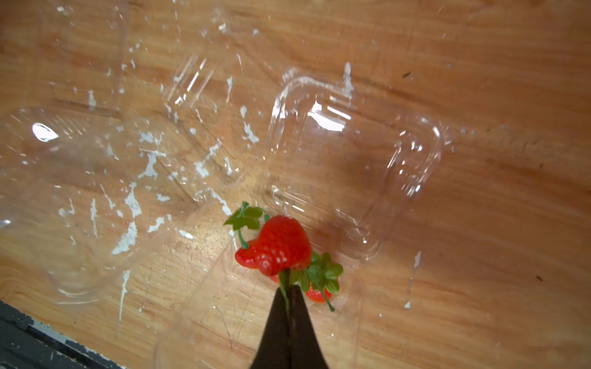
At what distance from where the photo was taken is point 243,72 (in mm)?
183

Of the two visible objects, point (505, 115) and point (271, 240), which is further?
point (505, 115)

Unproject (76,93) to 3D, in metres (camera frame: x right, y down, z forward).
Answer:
(-0.221, -0.084, 0.214)

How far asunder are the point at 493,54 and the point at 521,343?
19.3 cm

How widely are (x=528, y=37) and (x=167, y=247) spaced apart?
1.069ft

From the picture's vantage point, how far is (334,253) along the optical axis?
168mm

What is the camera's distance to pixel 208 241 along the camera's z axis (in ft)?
0.613

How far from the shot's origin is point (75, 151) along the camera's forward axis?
213 mm

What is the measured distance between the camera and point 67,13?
217 millimetres

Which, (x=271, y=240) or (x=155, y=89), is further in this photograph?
(x=155, y=89)

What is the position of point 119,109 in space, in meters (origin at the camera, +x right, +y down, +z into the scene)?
(-0.169, -0.066, 0.205)

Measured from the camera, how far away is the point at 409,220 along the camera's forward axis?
6.27 inches

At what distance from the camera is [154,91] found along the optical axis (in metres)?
0.198

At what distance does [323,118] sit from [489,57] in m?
0.126

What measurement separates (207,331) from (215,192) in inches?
4.59

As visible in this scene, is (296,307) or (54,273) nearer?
(296,307)

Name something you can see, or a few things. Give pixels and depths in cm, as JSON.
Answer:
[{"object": "open container", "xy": [351, 172], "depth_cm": 16.7}]

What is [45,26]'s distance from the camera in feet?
0.728
